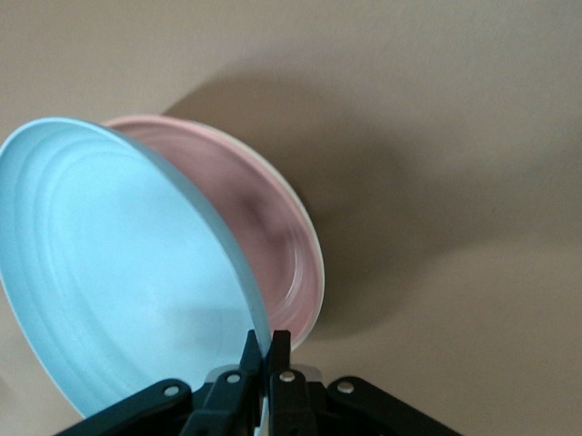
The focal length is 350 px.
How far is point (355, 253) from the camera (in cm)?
22.8
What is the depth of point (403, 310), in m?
0.234
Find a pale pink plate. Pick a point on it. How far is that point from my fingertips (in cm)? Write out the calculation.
Where the fingertips would meet: at (270, 347), depth ≈ 16.4 cm
Pale pink plate: at (265, 227), depth ≈ 22.2 cm
Forward = object depth - fingertip depth = 22.2 - 16.4 = 5.8 cm
Right of the fingertips ≈ -0.7 cm
Down from the fingertips ≈ -5.5 cm
Distance = sqrt(forward^2 + right^2 + down^2) = sqrt(5.8^2 + (-0.7)^2 + (-5.5)^2) = 8.0 cm
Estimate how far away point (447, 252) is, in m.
0.211
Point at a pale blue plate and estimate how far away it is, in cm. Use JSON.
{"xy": [117, 273], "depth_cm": 19.3}
